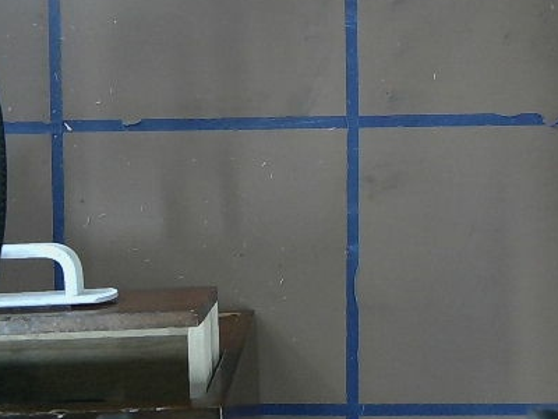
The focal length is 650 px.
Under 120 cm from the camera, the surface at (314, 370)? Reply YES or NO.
YES.
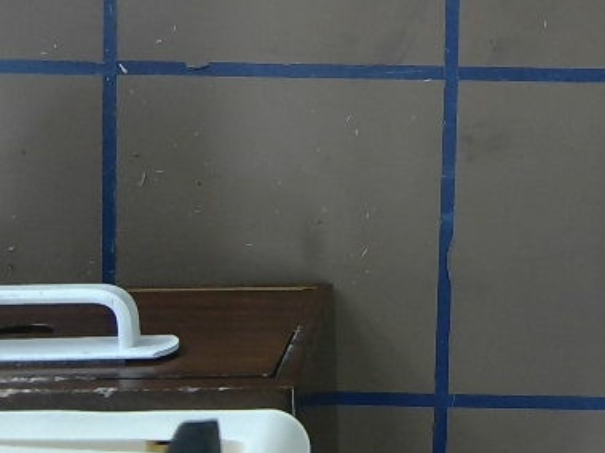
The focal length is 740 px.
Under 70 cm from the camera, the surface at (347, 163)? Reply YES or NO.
YES.
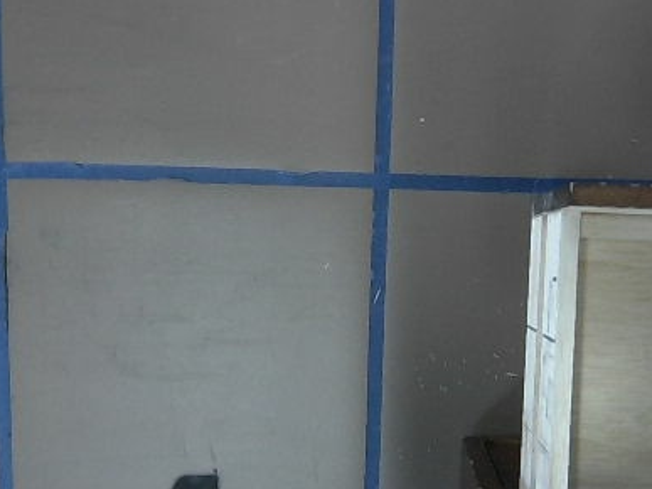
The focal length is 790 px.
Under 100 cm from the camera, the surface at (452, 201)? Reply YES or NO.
YES.
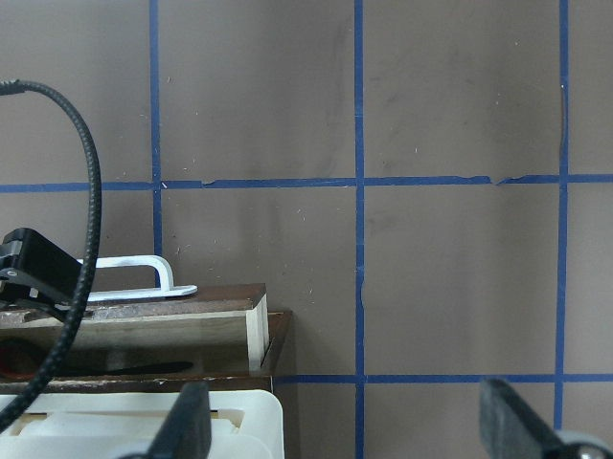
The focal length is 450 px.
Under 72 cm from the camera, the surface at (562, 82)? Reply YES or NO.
YES.
